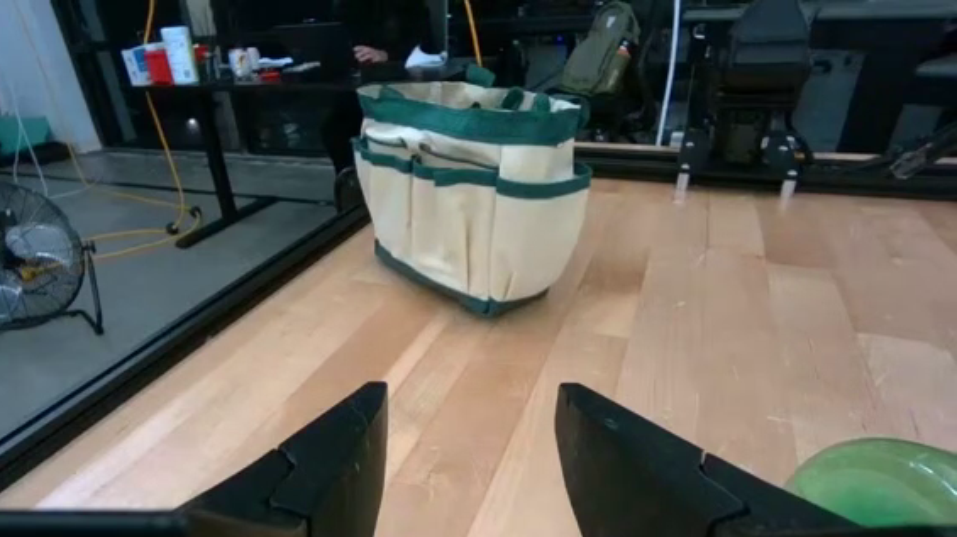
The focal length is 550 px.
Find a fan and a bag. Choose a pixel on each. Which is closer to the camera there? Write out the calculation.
Fan: pixel (2, 263), depth ≈ 185.4 cm
Bag: pixel (473, 180), depth ≈ 35.2 cm
Compare the depths: 35.2 < 185.4
Closer to the camera: bag
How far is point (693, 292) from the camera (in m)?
0.42
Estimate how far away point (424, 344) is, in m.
0.38
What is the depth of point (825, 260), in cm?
44.8
